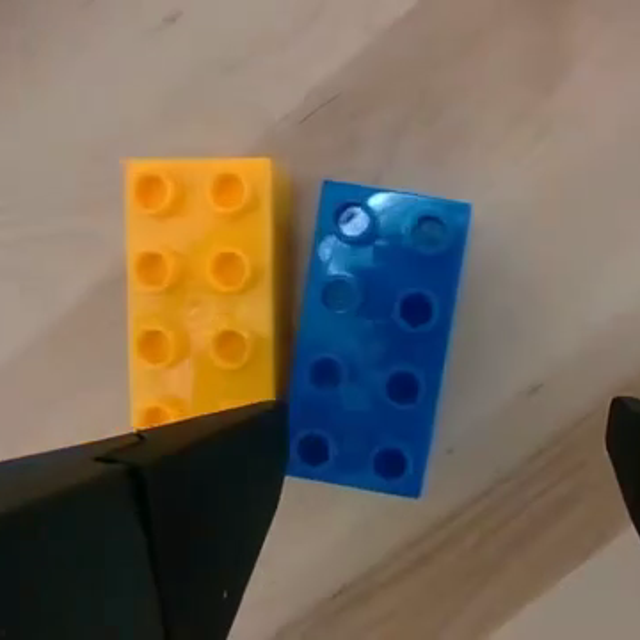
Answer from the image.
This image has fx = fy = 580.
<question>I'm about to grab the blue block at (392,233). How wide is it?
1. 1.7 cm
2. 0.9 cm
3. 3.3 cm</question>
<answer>3.</answer>
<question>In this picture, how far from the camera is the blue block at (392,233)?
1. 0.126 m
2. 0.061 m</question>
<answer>1.</answer>
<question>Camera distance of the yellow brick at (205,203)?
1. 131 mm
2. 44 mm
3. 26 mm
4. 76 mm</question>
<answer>1.</answer>
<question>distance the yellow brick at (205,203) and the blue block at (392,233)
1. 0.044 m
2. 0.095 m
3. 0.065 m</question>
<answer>1.</answer>
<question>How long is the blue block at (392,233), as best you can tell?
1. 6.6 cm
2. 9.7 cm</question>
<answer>1.</answer>
